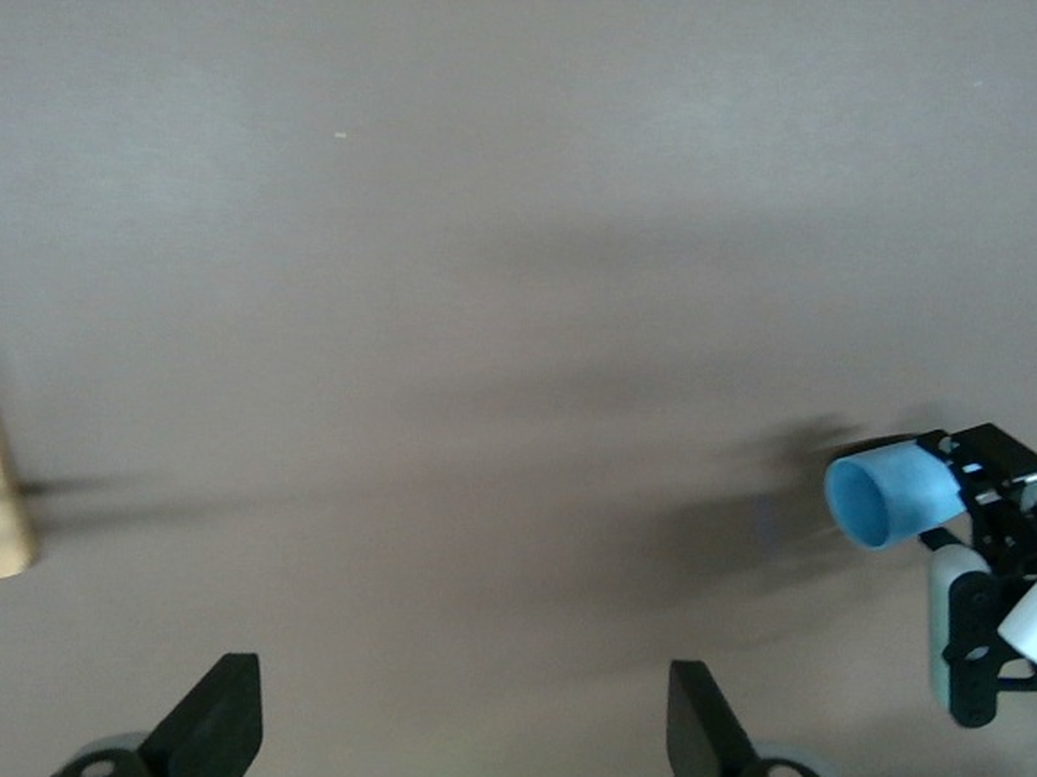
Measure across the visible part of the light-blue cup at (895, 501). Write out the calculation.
Physical size ≈ 7.0 cm
Opposite edges: (878, 448), (908, 538)
Apparent size = sqrt((908 - 878)^2 + (538 - 448)^2) = 95 px
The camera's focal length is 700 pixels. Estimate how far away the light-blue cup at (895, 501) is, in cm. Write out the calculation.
Distance from the camera = focal length * physical size / apparent size = 700 * 7.0 / 95 = 51.6 cm
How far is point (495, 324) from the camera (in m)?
0.491
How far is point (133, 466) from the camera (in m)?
0.477
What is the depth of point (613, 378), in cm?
52.0
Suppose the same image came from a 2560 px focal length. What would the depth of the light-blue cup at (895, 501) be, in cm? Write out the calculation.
Distance from the camera = focal length * physical size / apparent size = 2560 * 7.0 / 95 = 188.6 cm
